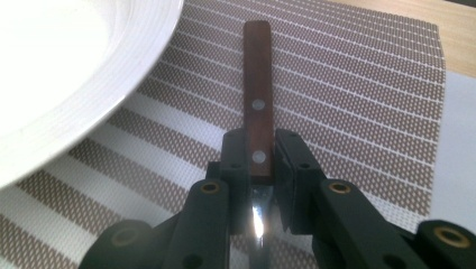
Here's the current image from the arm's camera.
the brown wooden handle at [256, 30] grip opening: 12mm
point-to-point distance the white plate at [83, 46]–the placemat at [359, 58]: 161mm
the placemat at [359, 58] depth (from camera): 142mm
